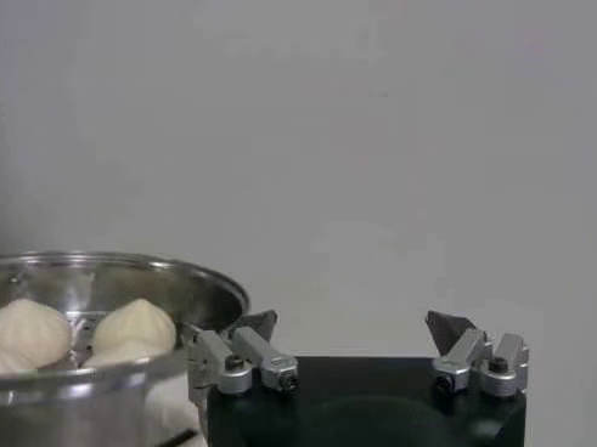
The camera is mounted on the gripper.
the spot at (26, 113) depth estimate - 97.9 centimeters.
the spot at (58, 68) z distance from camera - 89.9 centimeters.
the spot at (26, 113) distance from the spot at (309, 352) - 86.8 centimeters.
